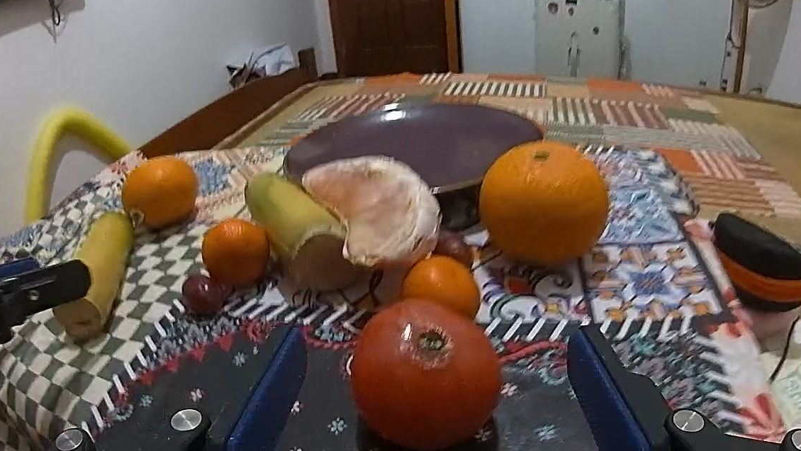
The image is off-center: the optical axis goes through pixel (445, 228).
**Where is the pomelo segment located with respect to the camera? Answer as x, y, z in centimetres, with axes x right, y up, z forward.**
-2.6, 0.6, 19.8

